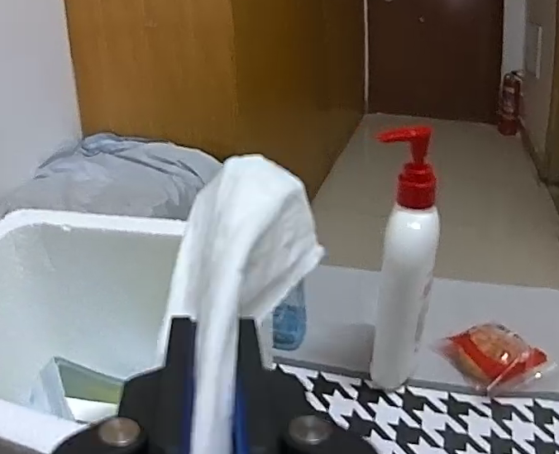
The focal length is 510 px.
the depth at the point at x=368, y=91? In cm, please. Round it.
Looks like 379 cm.
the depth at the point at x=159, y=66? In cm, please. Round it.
Looks like 145 cm.
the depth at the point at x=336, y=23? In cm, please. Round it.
Looks like 262 cm.
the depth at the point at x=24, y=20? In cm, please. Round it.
Looks like 128 cm.
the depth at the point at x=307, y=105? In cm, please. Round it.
Looks like 219 cm.
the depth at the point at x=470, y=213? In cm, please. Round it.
Looks like 232 cm.
